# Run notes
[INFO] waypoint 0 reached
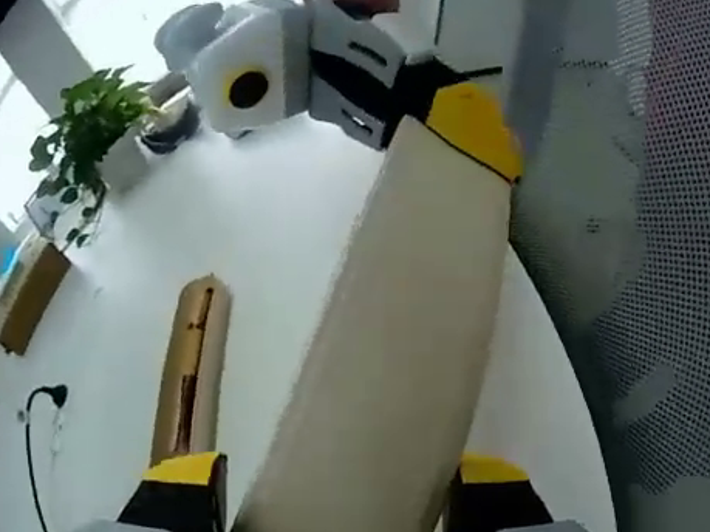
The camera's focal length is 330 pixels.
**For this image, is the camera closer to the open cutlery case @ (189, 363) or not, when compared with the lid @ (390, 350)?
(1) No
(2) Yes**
(1) No

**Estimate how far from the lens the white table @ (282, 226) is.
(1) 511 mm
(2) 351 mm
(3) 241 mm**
(2) 351 mm

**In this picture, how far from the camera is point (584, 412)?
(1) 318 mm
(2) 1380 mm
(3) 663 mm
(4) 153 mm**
(4) 153 mm

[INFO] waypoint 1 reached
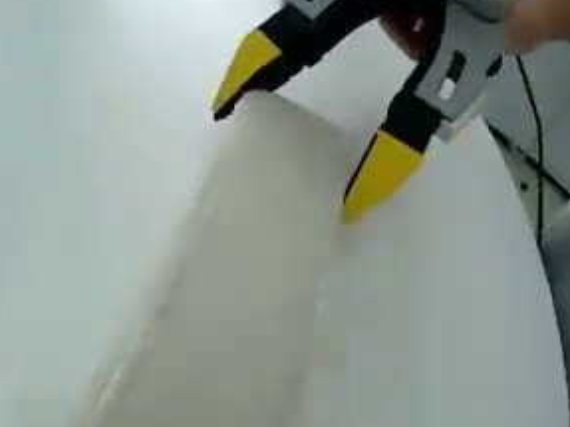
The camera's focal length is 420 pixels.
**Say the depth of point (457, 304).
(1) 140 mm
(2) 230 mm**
(2) 230 mm

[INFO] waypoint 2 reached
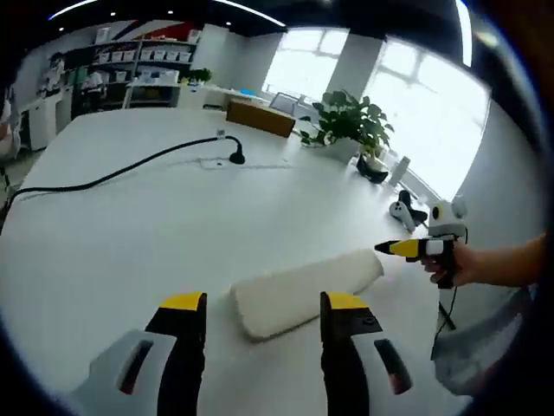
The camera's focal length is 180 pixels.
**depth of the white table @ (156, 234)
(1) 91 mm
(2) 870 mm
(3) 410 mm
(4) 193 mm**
(4) 193 mm

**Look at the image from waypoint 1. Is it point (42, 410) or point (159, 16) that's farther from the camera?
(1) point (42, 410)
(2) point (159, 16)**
(2) point (159, 16)

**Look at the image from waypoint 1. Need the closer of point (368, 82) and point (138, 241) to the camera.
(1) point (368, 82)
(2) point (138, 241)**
(2) point (138, 241)

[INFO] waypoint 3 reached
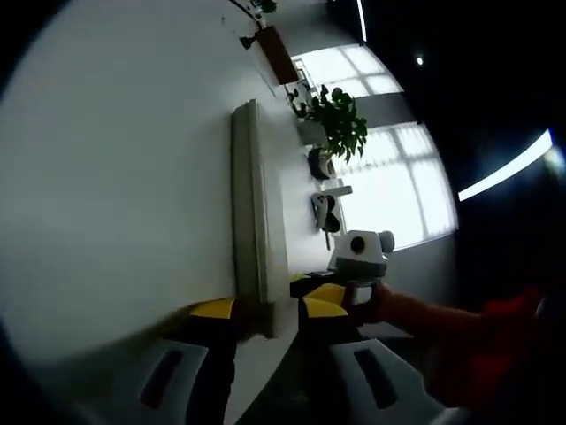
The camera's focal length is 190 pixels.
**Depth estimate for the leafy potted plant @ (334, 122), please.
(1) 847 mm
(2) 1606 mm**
(1) 847 mm

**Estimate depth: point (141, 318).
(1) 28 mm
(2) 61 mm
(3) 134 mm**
(2) 61 mm

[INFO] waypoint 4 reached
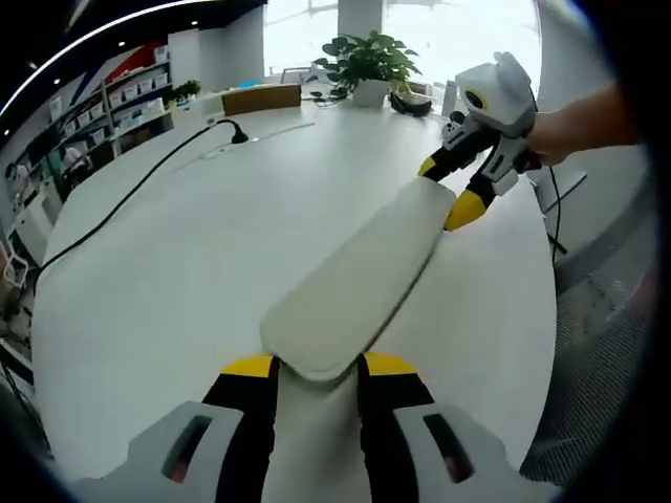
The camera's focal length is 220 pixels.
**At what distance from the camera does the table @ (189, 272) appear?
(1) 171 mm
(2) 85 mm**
(1) 171 mm

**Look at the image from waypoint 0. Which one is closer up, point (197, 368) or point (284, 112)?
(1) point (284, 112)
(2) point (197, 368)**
(1) point (284, 112)

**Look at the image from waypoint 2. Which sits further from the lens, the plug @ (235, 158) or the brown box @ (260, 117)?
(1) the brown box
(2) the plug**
(1) the brown box

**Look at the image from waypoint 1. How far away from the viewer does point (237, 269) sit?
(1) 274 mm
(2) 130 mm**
(2) 130 mm

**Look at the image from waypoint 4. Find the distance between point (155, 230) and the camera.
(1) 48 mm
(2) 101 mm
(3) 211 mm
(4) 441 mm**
(3) 211 mm

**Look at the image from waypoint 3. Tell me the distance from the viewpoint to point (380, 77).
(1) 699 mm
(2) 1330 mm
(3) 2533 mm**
(3) 2533 mm

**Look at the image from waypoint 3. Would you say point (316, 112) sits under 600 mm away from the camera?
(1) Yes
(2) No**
(2) No

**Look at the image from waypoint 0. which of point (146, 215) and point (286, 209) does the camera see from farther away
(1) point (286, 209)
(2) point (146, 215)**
(2) point (146, 215)

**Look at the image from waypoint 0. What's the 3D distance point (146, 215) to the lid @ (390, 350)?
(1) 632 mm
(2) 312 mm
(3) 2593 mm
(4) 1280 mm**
(1) 632 mm

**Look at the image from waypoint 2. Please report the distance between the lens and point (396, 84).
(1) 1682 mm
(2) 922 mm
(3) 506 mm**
(1) 1682 mm

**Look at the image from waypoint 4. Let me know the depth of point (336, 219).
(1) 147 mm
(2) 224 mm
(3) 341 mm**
(2) 224 mm

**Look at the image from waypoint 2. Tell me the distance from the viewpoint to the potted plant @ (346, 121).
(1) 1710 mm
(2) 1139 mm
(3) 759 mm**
(3) 759 mm

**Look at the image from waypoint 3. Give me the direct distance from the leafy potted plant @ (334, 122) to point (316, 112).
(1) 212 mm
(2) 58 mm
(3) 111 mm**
(3) 111 mm

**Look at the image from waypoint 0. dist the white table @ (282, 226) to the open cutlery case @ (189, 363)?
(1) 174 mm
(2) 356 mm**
(1) 174 mm

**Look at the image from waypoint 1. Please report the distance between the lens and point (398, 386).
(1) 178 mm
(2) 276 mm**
(1) 178 mm

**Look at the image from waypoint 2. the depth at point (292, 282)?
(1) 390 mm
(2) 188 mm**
(2) 188 mm

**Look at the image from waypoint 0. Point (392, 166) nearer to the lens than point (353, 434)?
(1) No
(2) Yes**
(1) No

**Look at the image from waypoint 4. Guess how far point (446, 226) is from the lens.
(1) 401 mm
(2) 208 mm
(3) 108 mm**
(2) 208 mm

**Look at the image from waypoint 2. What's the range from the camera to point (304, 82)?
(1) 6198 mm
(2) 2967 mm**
(2) 2967 mm

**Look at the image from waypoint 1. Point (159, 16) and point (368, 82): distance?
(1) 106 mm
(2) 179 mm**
(2) 179 mm

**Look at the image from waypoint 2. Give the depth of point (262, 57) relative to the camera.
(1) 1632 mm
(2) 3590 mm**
(2) 3590 mm

